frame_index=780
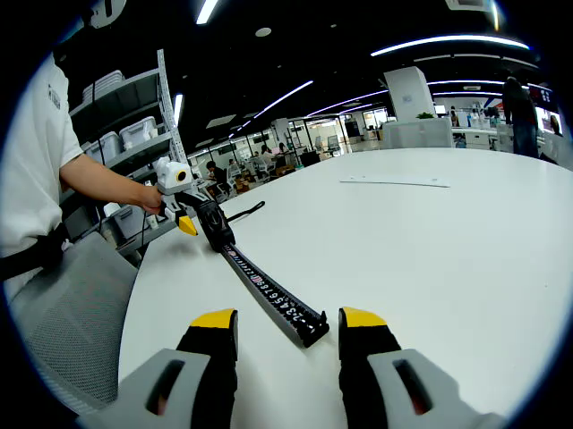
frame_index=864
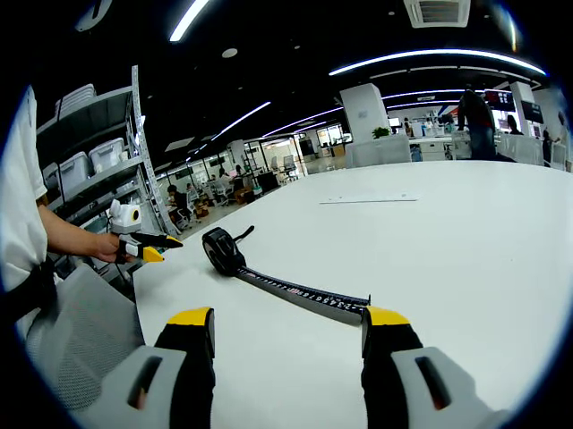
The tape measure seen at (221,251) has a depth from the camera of 32.1 cm.
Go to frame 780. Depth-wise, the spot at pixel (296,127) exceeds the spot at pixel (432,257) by 503.0 cm.
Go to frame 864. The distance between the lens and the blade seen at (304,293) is 22.7 cm.
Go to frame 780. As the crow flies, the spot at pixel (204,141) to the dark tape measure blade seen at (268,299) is 586.8 cm.
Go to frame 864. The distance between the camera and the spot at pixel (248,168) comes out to 509.7 cm.
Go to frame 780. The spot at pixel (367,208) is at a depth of 30.6 cm.
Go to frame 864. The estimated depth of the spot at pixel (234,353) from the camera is 16.8 cm.
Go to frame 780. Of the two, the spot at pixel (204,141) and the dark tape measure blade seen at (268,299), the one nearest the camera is the dark tape measure blade seen at (268,299).
